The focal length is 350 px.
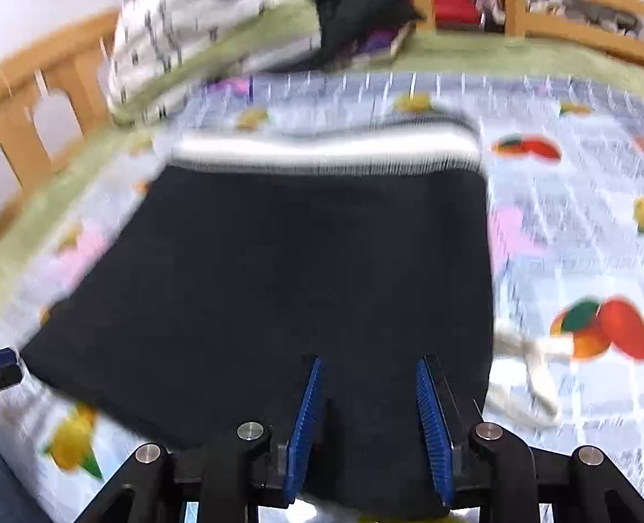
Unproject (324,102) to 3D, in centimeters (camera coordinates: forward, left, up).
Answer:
(49.8, 0.3, 24.7)

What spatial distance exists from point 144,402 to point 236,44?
69.3 cm

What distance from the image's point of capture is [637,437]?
0.11m

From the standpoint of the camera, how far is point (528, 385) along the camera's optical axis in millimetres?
158

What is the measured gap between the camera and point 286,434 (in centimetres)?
7.6

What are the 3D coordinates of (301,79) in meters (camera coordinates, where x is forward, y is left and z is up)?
(0.610, 0.050, 0.354)

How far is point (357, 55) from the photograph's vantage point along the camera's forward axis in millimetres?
653

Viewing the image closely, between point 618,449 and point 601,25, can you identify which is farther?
point 601,25

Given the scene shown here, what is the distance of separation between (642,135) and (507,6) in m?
0.70

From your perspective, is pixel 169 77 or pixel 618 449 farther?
pixel 169 77

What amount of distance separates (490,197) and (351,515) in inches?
10.64

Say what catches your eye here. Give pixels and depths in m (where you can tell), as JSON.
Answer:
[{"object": "pants", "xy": [295, 290], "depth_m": 0.207}, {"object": "wooden bed rail", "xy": [588, 9]}, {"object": "white drawstring", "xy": [541, 385], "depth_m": 0.155}]

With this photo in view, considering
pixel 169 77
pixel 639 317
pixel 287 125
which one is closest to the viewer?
pixel 639 317

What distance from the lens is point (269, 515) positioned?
0.14 metres

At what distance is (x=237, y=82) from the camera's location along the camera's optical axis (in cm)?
63.8

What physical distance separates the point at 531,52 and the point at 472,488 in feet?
3.10

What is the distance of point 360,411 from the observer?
0.484ft

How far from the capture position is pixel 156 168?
0.49 meters
